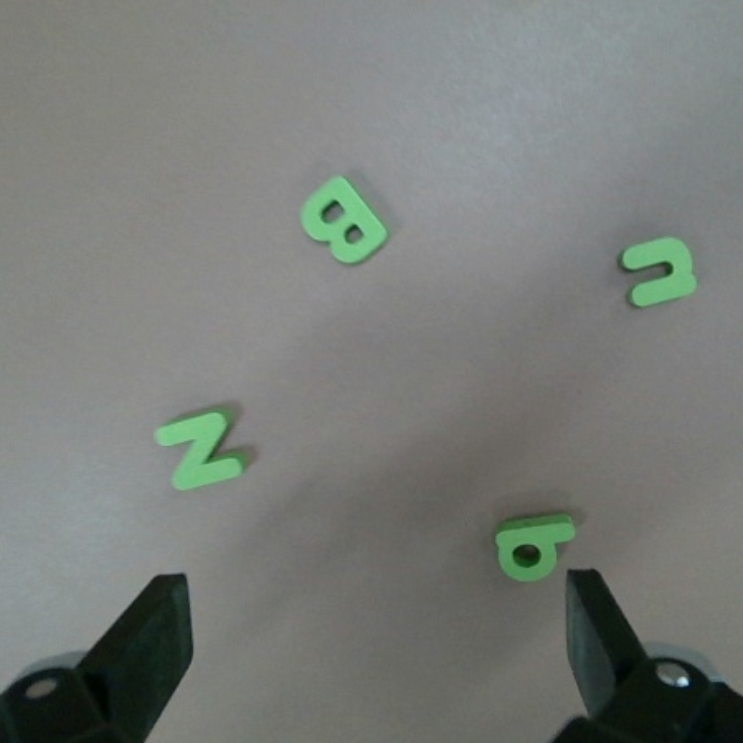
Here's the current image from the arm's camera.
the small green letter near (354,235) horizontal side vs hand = left
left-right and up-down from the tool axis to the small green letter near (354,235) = 1.5 centimeters left / 9.4 centimeters up
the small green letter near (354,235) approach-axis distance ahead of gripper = 10.0 centimeters
